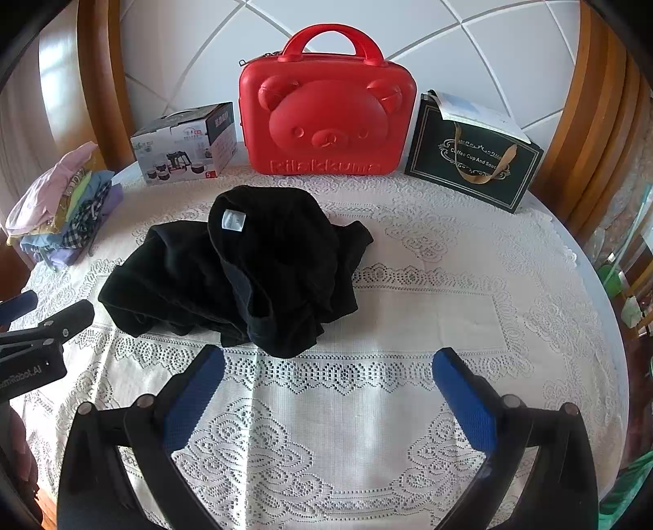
> What distance is the point at column 442, row 115 from the camera at?
About 33.9 cm
> how far between the point at column 530, row 266 and the point at column 384, row 328
About 34.4 cm
> Is the distance from the camera to the point at column 530, row 266 greater than the distance to the point at column 384, row 328?
Yes
> Give me the range from the camera to the point at column 281, row 423.
About 21.7 cm
> The point at column 320, row 270 and the point at column 228, row 140: which of them is farther from the lens?
The point at column 228, row 140
> How much distance separates the camera from the point at column 507, row 161?
About 36.7 cm
